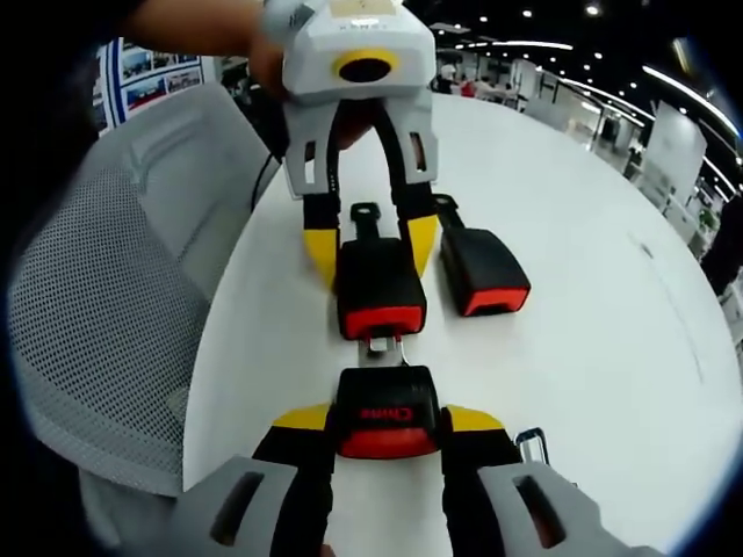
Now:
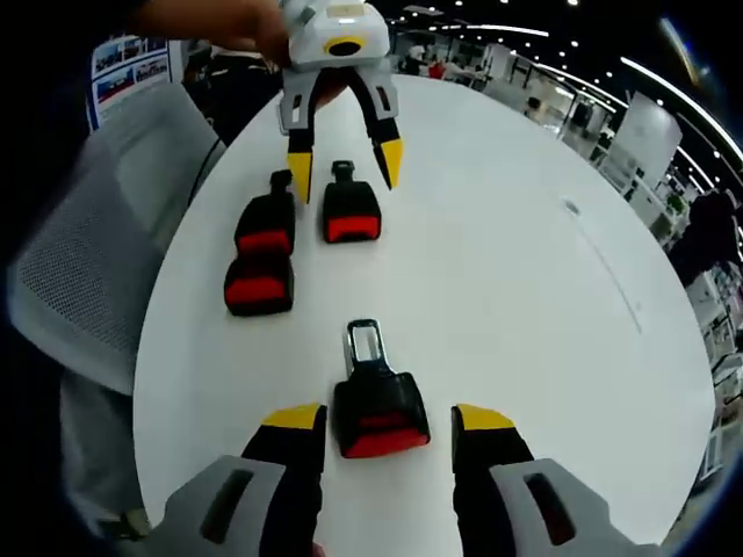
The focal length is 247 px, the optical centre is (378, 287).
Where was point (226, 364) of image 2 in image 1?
[343, 494]
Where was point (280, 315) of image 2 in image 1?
hidden
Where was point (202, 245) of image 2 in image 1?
[269, 305]
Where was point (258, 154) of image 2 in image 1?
hidden
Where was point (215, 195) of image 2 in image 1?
[276, 229]
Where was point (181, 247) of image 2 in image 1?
[235, 304]
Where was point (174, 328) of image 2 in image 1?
[243, 434]
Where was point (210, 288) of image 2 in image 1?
[295, 379]
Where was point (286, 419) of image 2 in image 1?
on the gripper
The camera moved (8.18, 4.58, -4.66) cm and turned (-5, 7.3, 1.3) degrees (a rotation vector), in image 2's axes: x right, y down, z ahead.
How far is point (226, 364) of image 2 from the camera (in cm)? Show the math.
In image 1: (343, 494)
Lens distortion: too large to triangulate
Estimated depth ≈ 14.9 cm
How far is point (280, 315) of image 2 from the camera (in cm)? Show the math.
In image 1: hidden, so can't triangulate
Estimated depth ≈ 17.6 cm
